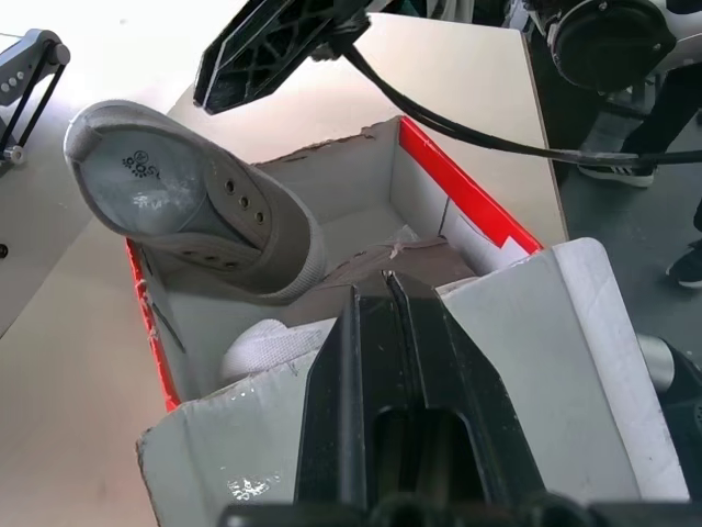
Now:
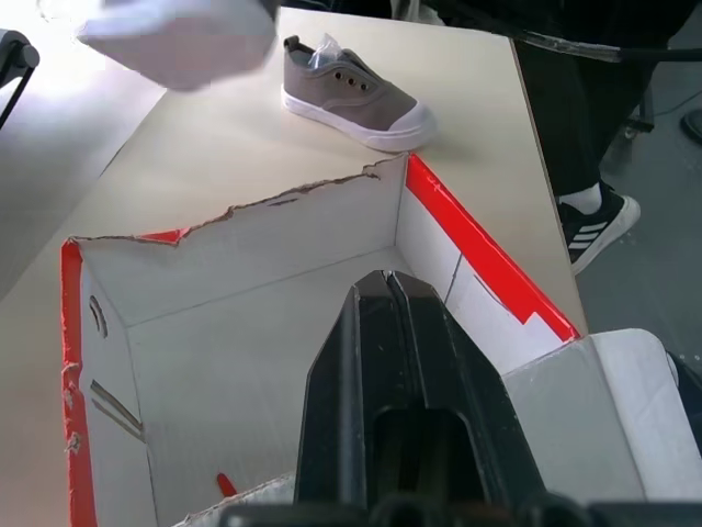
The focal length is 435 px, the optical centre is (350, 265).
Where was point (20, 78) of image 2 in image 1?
[52, 75]
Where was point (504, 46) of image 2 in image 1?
[514, 38]
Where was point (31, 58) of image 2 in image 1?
[62, 56]
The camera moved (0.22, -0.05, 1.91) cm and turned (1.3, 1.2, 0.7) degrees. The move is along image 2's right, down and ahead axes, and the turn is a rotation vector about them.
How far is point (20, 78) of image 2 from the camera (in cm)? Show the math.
Same point in image 1: (52, 75)
Lens distortion: small
Corrected for the turn = (52, 75) rotated by (-1.3, -1.2, -0.7) degrees = (39, 88)
Parallax in x = 39 - 20 = 19 px
Pixels from centre = 39 - 350 = -311 px
Depth = (focal length * move right - pixels from centre * move ahead) / parallax = (435 * 0.22 - (-311) * 1.91) / 19 = (95.7 - (-594.01)) / 19 = 689.71 / 19 = 36.3 cm
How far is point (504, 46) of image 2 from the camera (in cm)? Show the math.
Same point in image 1: (514, 38)
Lens distortion: small
Corrected for the turn = (514, 38) rotated by (-1.3, -1.2, -0.7) degrees = (499, 50)
Parallax in x = 499 - 504 = -5 px, too small to triangulate
Estimated depth ~ 53.8 cm
